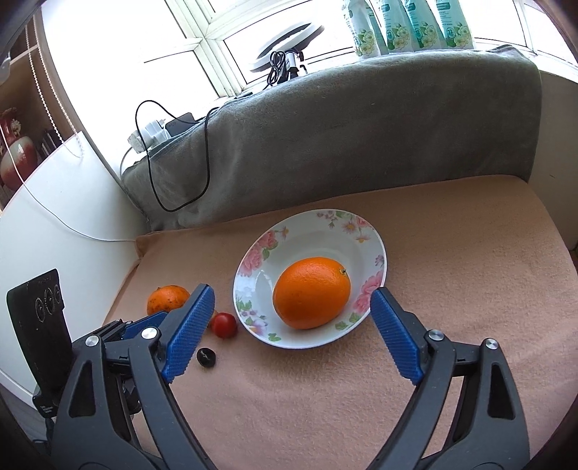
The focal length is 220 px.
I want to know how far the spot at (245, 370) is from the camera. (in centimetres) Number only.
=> 20.5
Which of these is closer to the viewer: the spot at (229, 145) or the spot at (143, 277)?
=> spot at (229, 145)
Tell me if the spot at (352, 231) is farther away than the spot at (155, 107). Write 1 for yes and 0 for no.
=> 0
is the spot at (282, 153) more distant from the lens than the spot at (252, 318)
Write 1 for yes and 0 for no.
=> 1
